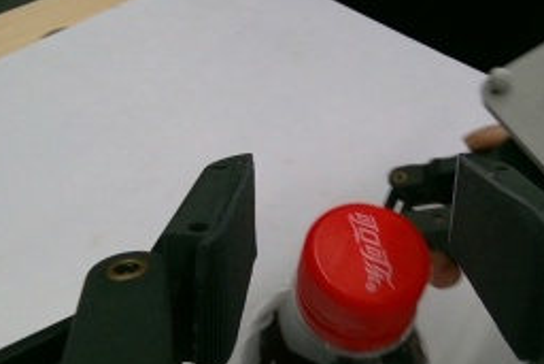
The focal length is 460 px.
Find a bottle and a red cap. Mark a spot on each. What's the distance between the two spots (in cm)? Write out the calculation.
Bottle: at (349, 345), depth ≈ 11.9 cm
Red cap: at (364, 256), depth ≈ 11.7 cm
Gap in the image plane ≈ 2.4 cm
Depth gap = 11.9 − 11.7 = 0.2 cm
Distance = √(gap in the image plane² + depth gap²) = √(2.4² + 0.2²) = 2.4 cm
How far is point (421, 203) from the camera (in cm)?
18.8
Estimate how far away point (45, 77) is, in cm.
40.4
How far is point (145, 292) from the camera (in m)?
0.067
